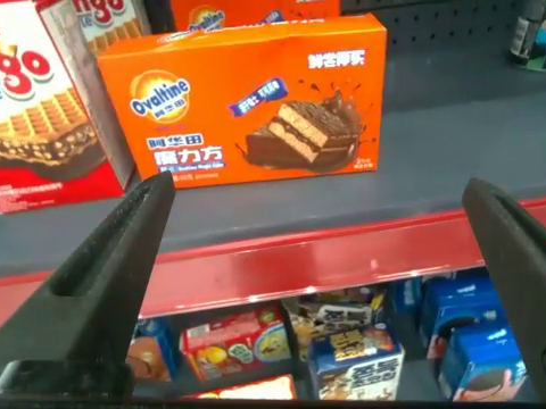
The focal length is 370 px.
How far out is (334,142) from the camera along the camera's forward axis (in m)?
0.260

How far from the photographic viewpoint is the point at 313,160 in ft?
0.885

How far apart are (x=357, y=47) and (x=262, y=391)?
41.6 centimetres

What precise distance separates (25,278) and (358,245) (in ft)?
0.674

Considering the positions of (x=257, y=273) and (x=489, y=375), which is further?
(x=489, y=375)

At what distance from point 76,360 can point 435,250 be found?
0.222 m

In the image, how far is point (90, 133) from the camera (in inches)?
9.99

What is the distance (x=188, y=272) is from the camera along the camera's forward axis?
0.235 m

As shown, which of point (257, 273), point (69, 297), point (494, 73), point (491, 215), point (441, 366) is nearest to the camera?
point (69, 297)

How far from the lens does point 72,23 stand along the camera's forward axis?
23.9 centimetres

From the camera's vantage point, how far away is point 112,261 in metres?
0.087

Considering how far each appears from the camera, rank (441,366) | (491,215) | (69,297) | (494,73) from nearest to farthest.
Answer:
(69,297) < (491,215) < (494,73) < (441,366)

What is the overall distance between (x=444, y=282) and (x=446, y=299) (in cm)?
3.2

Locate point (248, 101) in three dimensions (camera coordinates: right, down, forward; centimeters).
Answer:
(-1.5, -6.6, 24.2)

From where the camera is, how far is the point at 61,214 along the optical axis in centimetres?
27.9

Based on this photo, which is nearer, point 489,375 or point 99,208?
point 99,208

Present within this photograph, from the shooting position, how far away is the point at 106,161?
0.881 ft

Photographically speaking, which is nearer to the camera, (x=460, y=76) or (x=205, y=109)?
(x=205, y=109)

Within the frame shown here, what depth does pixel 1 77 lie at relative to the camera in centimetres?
23.0

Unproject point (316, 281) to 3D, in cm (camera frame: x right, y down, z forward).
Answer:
(2.9, 5.0, 24.2)

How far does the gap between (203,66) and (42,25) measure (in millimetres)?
89

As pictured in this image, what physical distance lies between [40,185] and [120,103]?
0.094 m

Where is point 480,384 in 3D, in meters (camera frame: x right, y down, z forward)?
(0.265, 0.230, 0.463)
